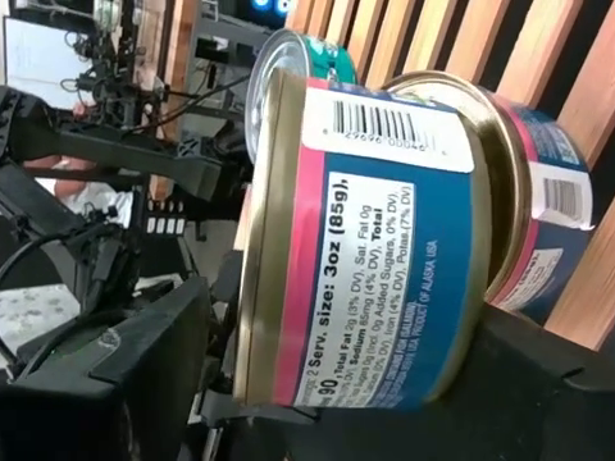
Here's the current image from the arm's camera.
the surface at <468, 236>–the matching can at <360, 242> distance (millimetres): 20
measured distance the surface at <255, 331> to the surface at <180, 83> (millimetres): 1586
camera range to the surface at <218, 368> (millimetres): 318
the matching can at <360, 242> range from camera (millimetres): 71
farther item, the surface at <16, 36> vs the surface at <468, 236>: surface at <16, 36>
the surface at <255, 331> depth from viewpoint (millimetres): 75
